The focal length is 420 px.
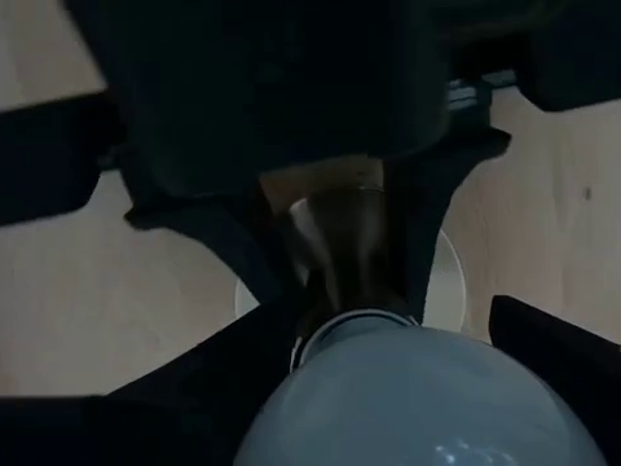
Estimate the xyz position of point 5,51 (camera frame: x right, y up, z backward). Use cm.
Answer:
(-12.0, 7.2, -17.7)

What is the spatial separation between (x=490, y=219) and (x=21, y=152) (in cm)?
16.4

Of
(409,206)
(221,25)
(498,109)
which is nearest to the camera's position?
(221,25)

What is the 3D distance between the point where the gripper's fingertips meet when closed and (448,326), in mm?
91

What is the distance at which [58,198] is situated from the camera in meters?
0.105

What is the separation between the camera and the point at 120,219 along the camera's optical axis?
18.8cm

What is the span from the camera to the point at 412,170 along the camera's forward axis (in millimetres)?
105

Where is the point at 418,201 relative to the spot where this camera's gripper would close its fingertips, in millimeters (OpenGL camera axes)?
(9, 28, -5)

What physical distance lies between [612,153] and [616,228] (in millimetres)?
34

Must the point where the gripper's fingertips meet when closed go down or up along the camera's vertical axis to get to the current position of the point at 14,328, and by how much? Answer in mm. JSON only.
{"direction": "down", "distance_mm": 23}

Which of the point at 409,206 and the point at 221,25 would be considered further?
the point at 409,206

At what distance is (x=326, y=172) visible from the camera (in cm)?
17.6

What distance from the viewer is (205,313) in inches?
7.59

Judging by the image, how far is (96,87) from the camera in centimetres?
17.7

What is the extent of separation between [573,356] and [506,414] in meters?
0.022

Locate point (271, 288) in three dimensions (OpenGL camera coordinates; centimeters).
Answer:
(-1.2, -1.8, -13.6)

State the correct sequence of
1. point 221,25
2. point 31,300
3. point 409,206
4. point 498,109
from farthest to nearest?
point 31,300, point 498,109, point 409,206, point 221,25

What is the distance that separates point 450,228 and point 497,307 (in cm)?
8.5

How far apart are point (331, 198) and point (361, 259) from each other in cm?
3.5

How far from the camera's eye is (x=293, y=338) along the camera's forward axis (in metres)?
0.106

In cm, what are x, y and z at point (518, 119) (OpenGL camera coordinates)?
(8.7, 4.8, -17.0)

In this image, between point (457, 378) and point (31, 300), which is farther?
point (31, 300)

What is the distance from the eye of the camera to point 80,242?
0.190 m

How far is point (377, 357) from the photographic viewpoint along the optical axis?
65 millimetres

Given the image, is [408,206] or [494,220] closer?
[408,206]

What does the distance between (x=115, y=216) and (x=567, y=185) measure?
196 millimetres

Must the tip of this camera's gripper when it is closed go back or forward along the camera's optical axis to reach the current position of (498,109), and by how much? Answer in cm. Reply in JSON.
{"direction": "forward", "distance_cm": 6.2}
